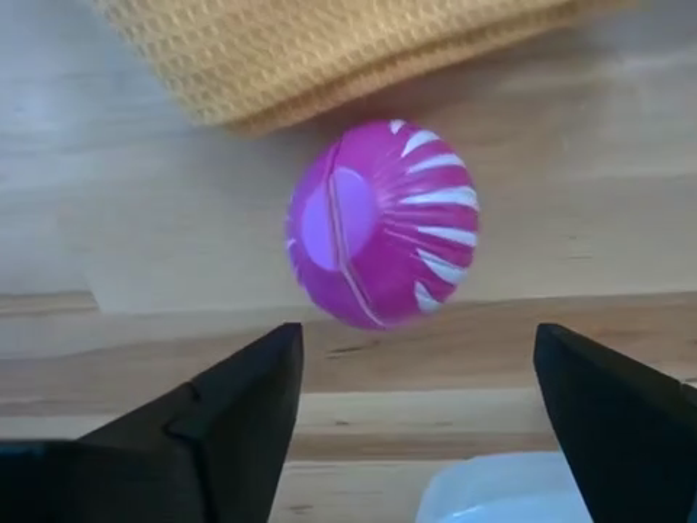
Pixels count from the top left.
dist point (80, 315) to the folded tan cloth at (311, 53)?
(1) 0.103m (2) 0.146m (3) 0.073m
(2)

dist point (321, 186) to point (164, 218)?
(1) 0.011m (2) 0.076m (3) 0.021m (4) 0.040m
(2)

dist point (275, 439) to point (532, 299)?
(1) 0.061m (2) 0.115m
(2)

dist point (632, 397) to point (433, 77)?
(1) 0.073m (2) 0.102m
(2)

